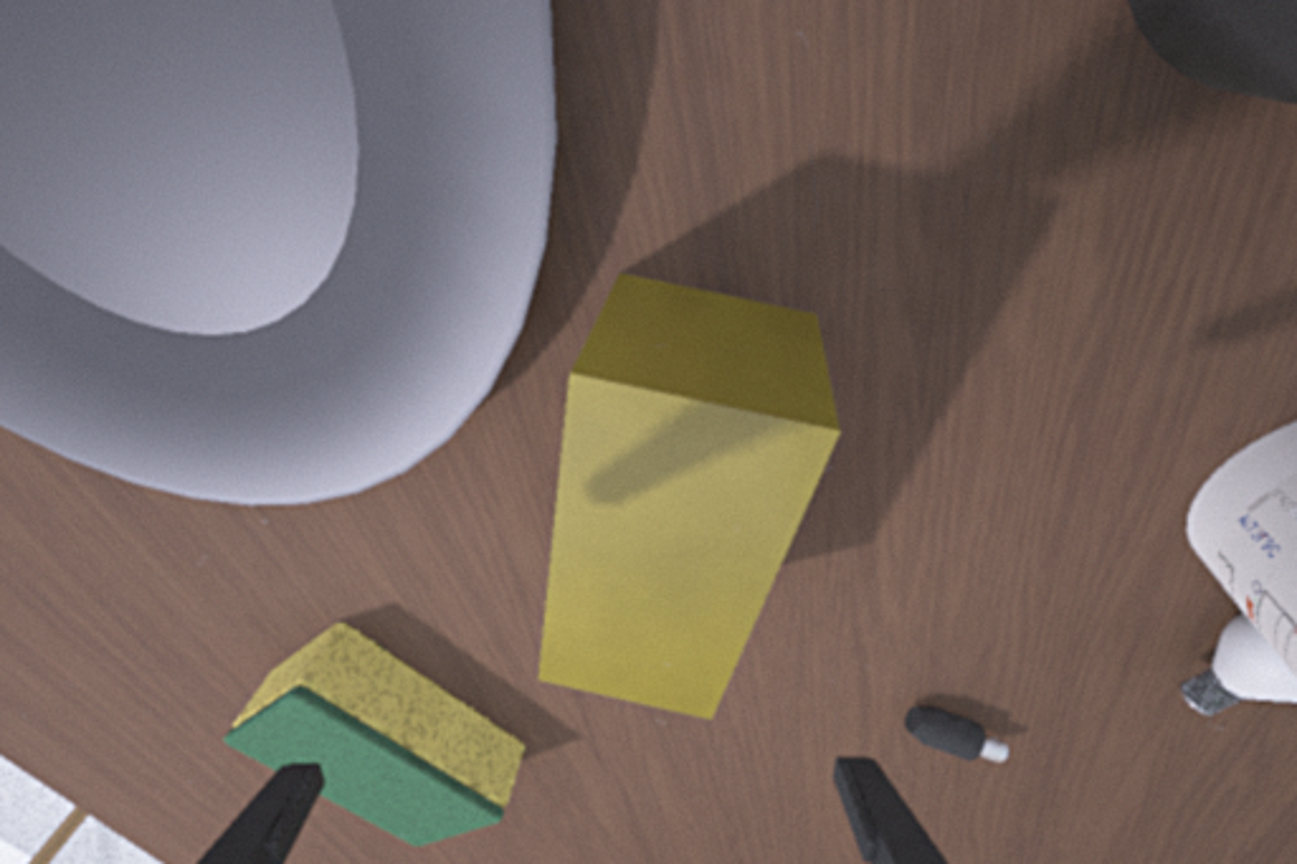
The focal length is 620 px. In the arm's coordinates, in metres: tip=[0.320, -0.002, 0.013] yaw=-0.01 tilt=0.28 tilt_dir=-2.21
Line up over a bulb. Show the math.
Bulb: at (1242, 672)
Going straight down, the gripper lands at: (619, 584)
Error right in the picture ~ 0.180 m
Error up in the picture ~ -0.049 m
Picture right, in the arm's axes = (cos(yaw), sin(yaw)) = (cos(-0.01), sin(-0.01)) = (1.000, -0.010)
Picture up, in the arm's axes = (-sin(yaw), cos(yaw)) = (0.010, 1.000)
Move = error right * picture right + error up * picture up = 0.180 * (1.000, -0.010) + (-0.049) * (0.010, 1.000) = (0.180, -0.051) m
Target = tip + move = (0.320, -0.002) + (0.180, -0.051) = (0.500, -0.053) m
Length of the move = sqrt(0.180**2 + (-0.051)**2) = 0.187 m
Lined up to begin with (within 0.02 m)? 0.187 >= 0.02, so no
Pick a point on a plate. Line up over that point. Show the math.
Plate: at (186, 173)
Going straight down, the gripper lands at: (619, 584)
Error right in the picture ~ -0.119 m
Error up in the picture ~ 0.078 m
Picture right, in the arm's axes = (cos(yaw), sin(yaw)) = (cos(-0.01), sin(-0.01)) = (1.000, -0.010)
Picture up, in the arm's axes = (-sin(yaw), cos(yaw)) = (0.010, 1.000)
Move = error right * picture right + error up * picture up = -0.119 * (1.000, -0.010) + 0.078 * (0.010, 1.000) = (-0.118, 0.079) m
Target = tip + move = (0.320, -0.002) + (-0.118, 0.079) = (0.202, 0.077) m
Length of the move = sqrt((-0.118)**2 + 0.079**2) = 0.142 m
Lined up to begin with (within 0.02 m)? 0.142 >= 0.02, so no
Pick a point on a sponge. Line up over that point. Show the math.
Sponge: at (381, 738)
Going straight down, the gripper lands at: (619, 584)
Error right in the picture ~ -0.109 m
Error up in the picture ~ -0.129 m
Picture right, in the arm's axes = (cos(yaw), sin(yaw)) = (cos(-0.01), sin(-0.01)) = (1.000, -0.010)
Picture up, in the arm's axes = (-sin(yaw), cos(yaw)) = (0.010, 1.000)
Move = error right * picture right + error up * picture up = -0.109 * (1.000, -0.010) + (-0.129) * (0.010, 1.000) = (-0.110, -0.128) m
Target = tip + move = (0.320, -0.002) + (-0.110, -0.128) = (0.210, -0.130) m
Length of the move = sqrt((-0.110)**2 + (-0.128)**2) = 0.169 m
Lined up to begin with (within 0.02 m)? 0.169 >= 0.02, so no
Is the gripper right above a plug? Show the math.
Plug: at (953, 733)
Going straight down, the gripper lands at: (619, 584)
Error right in the picture ~ 0.118 m
Error up in the picture ~ -0.108 m
Picture right, in the arm's axes = (cos(yaw), sin(yaw)) = (cos(-0.01), sin(-0.01)) = (1.000, -0.010)
Picture up, in the arm's axes = (-sin(yaw), cos(yaw)) = (0.010, 1.000)
Move = error right * picture right + error up * picture up = 0.118 * (1.000, -0.010) + (-0.108) * (0.010, 1.000) = (0.117, -0.109) m
Target = tip + move = (0.320, -0.002) + (0.117, -0.109) = (0.437, -0.111) m
Length of the move = sqrt(0.117**2 + (-0.109)**2) = 0.160 m
Lined up (within 0.02 m)? 0.160 >= 0.02, so no
